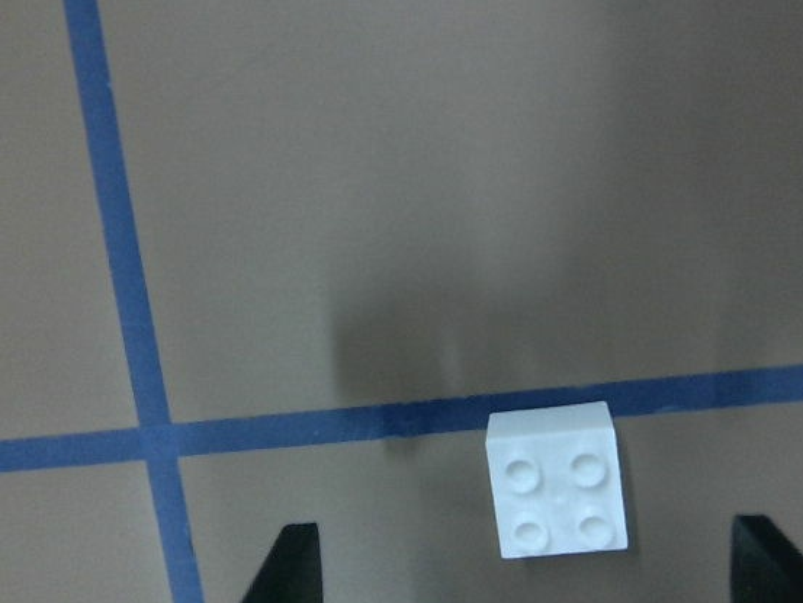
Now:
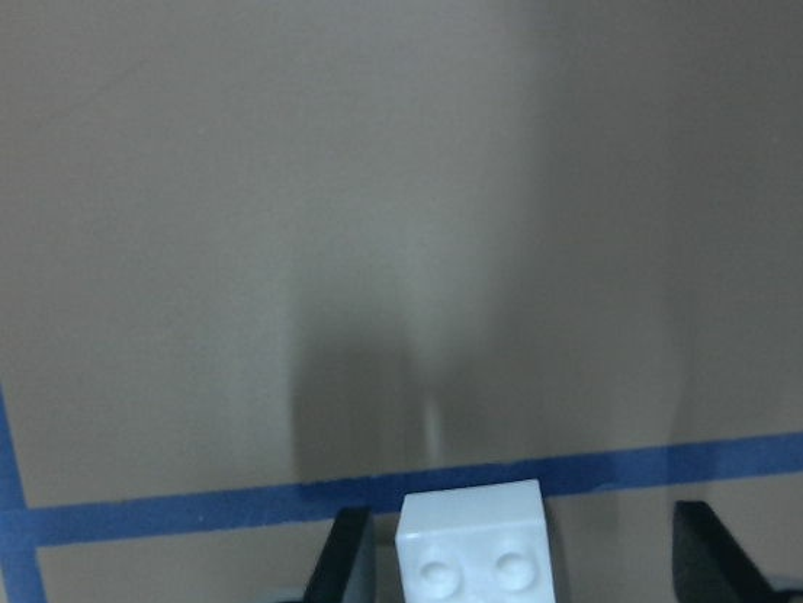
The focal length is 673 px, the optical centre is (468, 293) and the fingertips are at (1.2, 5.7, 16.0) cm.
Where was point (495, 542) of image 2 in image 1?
[571, 446]
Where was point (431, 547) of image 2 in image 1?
[516, 448]
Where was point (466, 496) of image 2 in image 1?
[545, 412]
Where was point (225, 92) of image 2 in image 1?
[339, 67]
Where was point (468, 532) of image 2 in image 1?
[547, 438]
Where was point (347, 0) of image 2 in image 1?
out of view
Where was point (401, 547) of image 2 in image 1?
[489, 448]
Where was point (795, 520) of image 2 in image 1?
out of view
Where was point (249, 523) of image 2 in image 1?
[356, 437]
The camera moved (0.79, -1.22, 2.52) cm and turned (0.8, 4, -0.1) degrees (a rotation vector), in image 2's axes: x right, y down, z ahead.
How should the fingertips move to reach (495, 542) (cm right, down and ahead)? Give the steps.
In image 1: (571, 446)
Lens distortion: small
Corrected for the turn = (571, 446) rotated by (-0.8, -4, 0.1) degrees = (523, 455)
Disparity in y = 455 − 542 = -87 px
Pixels from centre = 455 − 293 = 162 px
Depth = (focal length × move down − pixels from centre × move ahead) ÷ disparity = (673 × (-1.22) − 162 × 2.52) ÷ (-87) = (-821.06 − 408.24) ÷ (-87) = -1229.3 ÷ (-87) = 14.1 cm
Right of the camera = (x − centre x) × depth ÷ focal length = (495 − 468) × 14.1 ÷ 673 = 0.6 cm
Down from the camera = (y − centre y) × depth ÷ focal length = (542 − 293) × 14.1 ÷ 673 = 5.2 cm
Offset = (right, down, depth) − fingertips = (0.6, 5.2, 14.1) − (1.2, 5.7, 16.0) = (-0.6, -0.5, -1.9) cm
If I closed now, would that point be between the fingertips? yes
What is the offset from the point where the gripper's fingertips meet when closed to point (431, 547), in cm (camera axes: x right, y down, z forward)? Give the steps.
In image 1: (516, 448)
Lens distortion: small
Corrected for the turn = (516, 448) rotated by (-0.8, -4, 0.1) degrees = (469, 458)
Disparity in y = 458 − 547 = -89 px
Pixels from centre = 458 − 293 = 165 px
Depth = (focal length × move down − pixels from centre × move ahead) ÷ disparity = (673 × (-1.22) − 165 × 2.52) ÷ (-89) = (-821.06 − 415.8) ÷ (-89) = -1236.86 ÷ (-89) = 13.9 cm
Right of the camera = (x − centre x) × depth ÷ focal length = (431 − 468) × 13.9 ÷ 673 = -0.8 cm
Down from the camera = (y − centre y) × depth ÷ focal length = (547 − 293) × 13.9 ÷ 673 = 5.2 cm
Offset = (right, down, depth) − fingertips = (-0.8, 5.2, 13.9) − (1.2, 5.7, 16.0) = (-2.0, -0.5, -2.1) cm
If I closed now, would that point be between the fingertips? yes
